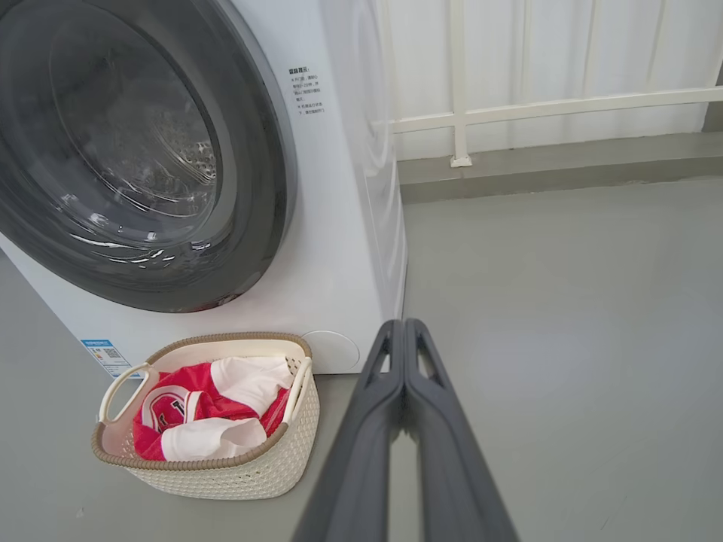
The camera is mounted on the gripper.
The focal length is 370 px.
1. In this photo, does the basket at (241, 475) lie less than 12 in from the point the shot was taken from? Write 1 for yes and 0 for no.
0
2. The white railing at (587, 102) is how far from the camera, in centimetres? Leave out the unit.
120.2
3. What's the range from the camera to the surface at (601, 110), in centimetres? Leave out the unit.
120.5
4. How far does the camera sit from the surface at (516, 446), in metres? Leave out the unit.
0.524
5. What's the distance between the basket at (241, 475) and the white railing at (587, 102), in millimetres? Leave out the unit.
1427
